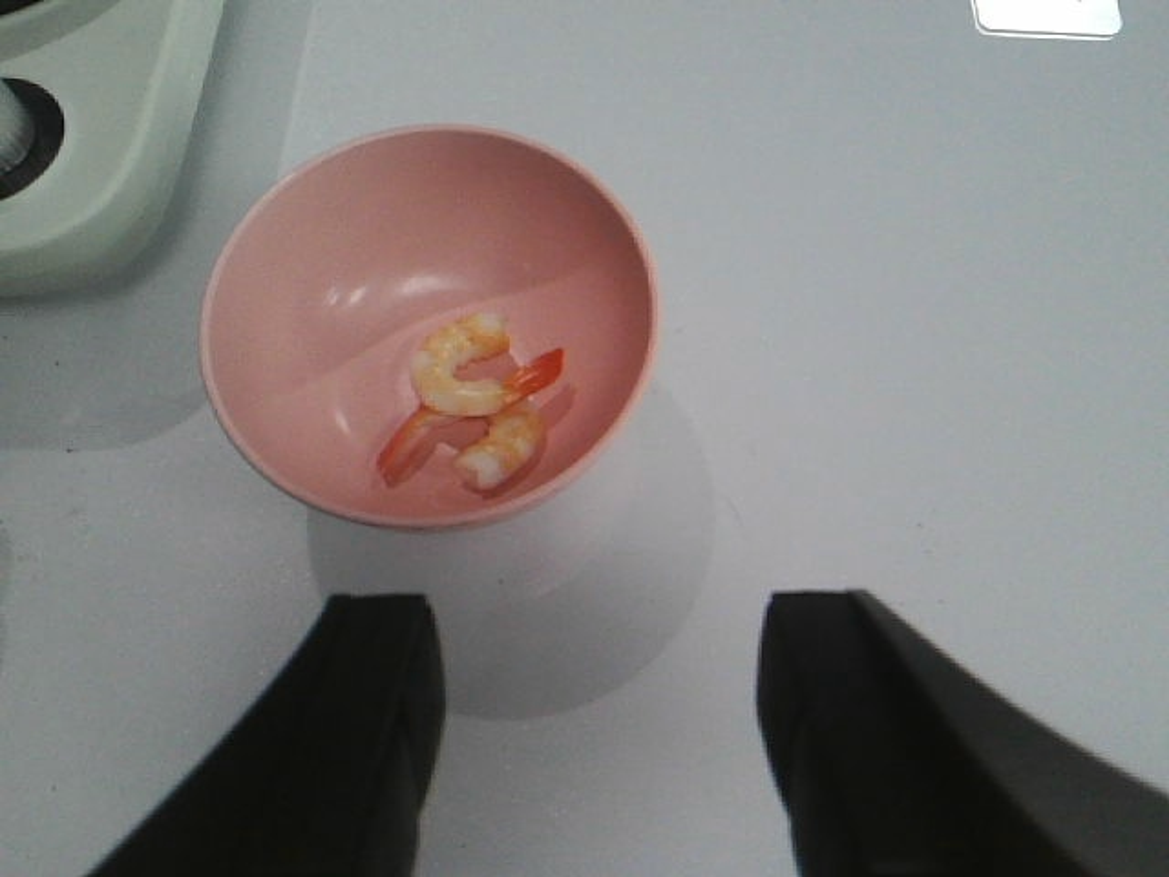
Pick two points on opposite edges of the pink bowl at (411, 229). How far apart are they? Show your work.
Physical size ≈ 13.2 cm
Opposite edges: (203, 327), (654, 327)
Size in the image = 654 - 203 = 451 px
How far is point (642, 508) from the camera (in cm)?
30.7
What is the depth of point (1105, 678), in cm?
28.5
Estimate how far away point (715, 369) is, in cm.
32.8
